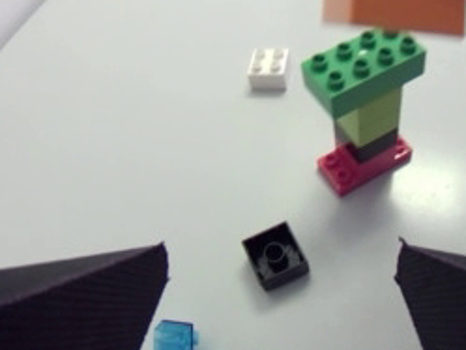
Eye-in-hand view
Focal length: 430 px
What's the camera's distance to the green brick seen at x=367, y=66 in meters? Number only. 0.211
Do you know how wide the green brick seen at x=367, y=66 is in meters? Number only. 0.034
